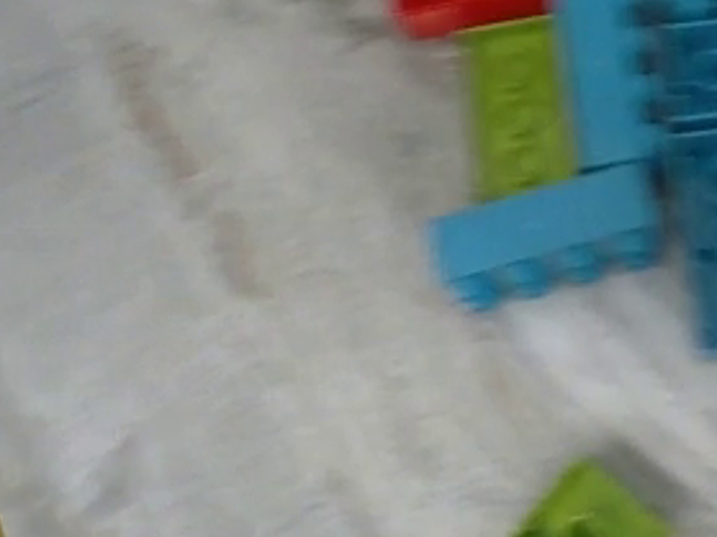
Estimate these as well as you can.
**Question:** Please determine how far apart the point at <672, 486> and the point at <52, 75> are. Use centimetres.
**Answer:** Estimated: 26.5 centimetres.

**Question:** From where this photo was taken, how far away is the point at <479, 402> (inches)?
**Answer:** That's 12.0 inches.

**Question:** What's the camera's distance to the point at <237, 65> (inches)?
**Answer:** Close to 14.2 inches.

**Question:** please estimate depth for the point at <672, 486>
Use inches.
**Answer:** Its depth is about 11.1 inches.

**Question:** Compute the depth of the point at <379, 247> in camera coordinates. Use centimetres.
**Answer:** 32.7 centimetres from the camera.

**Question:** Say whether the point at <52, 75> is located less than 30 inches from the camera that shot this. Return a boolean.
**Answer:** True

